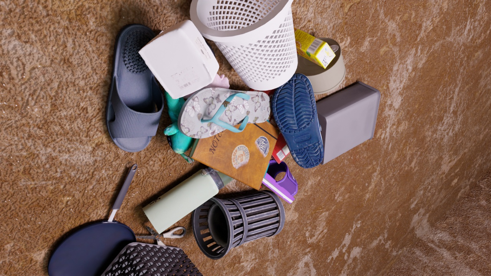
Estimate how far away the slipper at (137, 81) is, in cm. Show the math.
Edges: (146, 26), (128, 152)
Real span parallel to the image plane ≈ 24.3 cm
Span in pixels = √((146 - 128)² + (152 - 26)²) = 127 px
Focal length ≈ 350 px
Depth = focal length · real span / span in pixels = 350 · 24.3 / 127 = 67.0 cm
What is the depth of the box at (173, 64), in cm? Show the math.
Edges: (161, 31), (200, 89)
Real span parallel to the image plane ≈ 12.6 cm
Span in pixels = √((200 - 161)² + (89 - 31)²) = 70 px
Depth = focal length · real span / span in pixels = 350 · 12.6 / 70 = 63.0 cm
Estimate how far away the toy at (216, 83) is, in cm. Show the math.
Edges: (183, 97), (229, 86)
Real span parallel to the image plane ≈ 10.3 cm
Span in pixels = √((229 - 183)² + (97 - 86)²) = 47 px
Depth = focal length · real span / span in pixels = 350 · 10.3 / 47 = 76.7 cm
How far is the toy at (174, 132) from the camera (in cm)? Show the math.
Edges: (168, 93), (182, 156)
Real span parallel to the image plane ≈ 13.3 cm
Span in pixels = √((182 - 168)² + (156 - 93)²) = 65 px
Depth = focal length · real span / span in pixels = 350 · 13.3 / 65 = 71.6 cm
